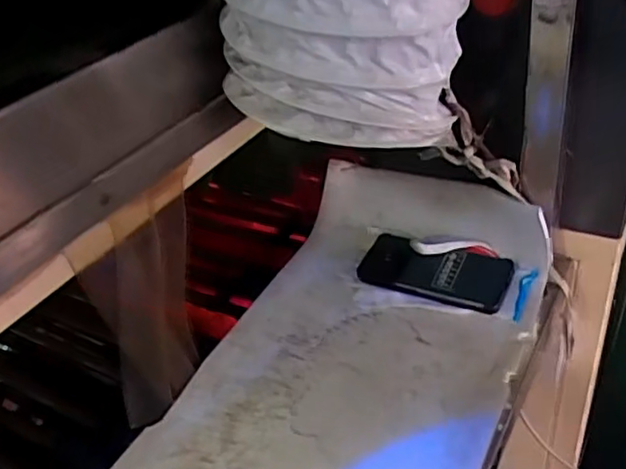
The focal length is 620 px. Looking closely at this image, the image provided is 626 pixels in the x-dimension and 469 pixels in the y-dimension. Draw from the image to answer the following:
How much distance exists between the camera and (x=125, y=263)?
1.740 ft

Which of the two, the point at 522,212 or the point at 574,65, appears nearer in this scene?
the point at 574,65

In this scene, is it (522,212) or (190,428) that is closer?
(190,428)

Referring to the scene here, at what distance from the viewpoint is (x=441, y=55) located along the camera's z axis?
0.513 metres

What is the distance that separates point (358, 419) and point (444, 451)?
0.290 ft

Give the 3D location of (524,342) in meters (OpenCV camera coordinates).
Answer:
(0.220, 0.112, 0.628)

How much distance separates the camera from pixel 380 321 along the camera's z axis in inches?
26.29

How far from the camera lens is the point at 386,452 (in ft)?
1.764

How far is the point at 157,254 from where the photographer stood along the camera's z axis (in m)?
0.566

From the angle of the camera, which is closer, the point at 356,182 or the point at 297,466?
the point at 297,466

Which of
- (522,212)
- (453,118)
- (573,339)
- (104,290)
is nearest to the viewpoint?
(104,290)

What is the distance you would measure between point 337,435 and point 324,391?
0.053 meters

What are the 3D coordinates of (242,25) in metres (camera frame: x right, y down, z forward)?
(-0.056, -0.168, 0.497)

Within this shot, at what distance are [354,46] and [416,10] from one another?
52 millimetres

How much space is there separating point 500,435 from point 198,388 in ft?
0.964

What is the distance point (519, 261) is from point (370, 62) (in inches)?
12.79

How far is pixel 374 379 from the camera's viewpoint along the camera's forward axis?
24.19 inches

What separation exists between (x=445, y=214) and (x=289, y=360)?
0.862ft

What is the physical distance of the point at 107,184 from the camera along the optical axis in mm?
492

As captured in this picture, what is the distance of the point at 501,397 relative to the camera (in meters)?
0.574

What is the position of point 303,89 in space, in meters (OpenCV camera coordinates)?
(-0.007, -0.118, 0.503)

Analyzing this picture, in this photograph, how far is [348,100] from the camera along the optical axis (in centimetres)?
50.4

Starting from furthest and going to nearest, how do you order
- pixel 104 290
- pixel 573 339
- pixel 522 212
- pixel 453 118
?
pixel 573 339 > pixel 522 212 > pixel 453 118 > pixel 104 290
